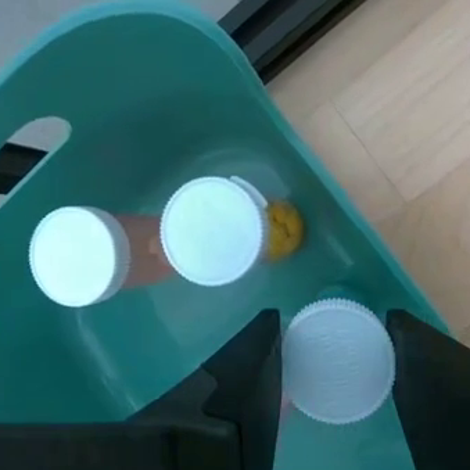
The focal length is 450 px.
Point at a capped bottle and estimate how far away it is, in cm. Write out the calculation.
Pixel: (333, 362)
Edges: (339, 298), (339, 424)
Size in pixels = 424 - 298 = 126 px
Real size: about 2.8 cm
Depth = focal length * real size / size in pixels = 450 * 2.8 / 126 = 10.0 cm
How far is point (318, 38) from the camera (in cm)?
15.7
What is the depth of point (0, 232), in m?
0.14
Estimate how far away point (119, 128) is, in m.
0.13
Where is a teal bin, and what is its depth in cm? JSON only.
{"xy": [14, 208], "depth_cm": 13.2}
